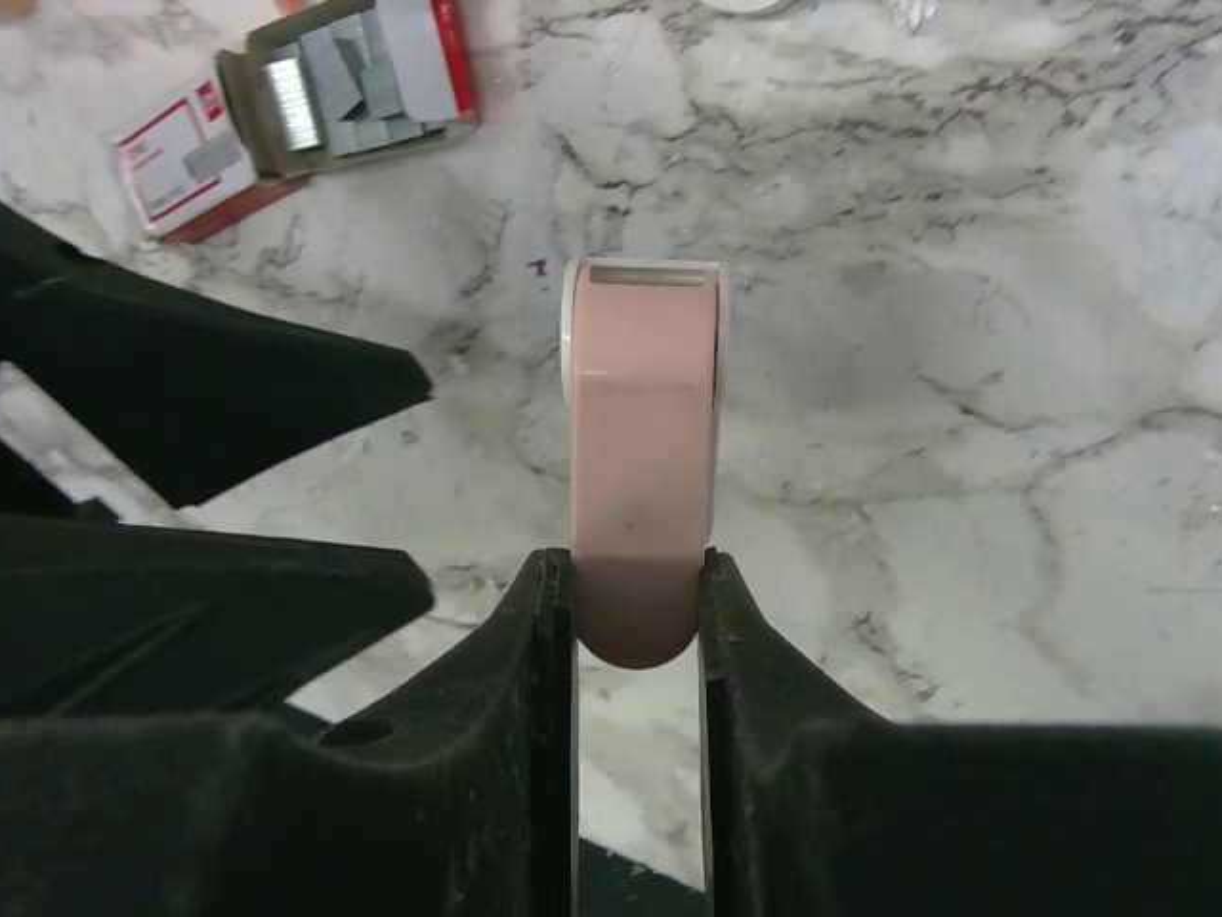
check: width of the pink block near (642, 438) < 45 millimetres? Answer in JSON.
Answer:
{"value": true}
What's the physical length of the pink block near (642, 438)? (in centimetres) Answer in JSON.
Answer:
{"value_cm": 6.7}
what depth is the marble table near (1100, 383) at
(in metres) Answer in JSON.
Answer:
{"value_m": 0.180}
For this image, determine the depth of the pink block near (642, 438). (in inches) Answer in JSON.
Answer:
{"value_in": 5.1}
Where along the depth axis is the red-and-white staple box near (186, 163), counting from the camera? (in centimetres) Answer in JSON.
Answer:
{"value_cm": 26.5}
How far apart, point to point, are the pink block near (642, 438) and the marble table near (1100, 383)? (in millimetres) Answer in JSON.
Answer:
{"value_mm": 111}
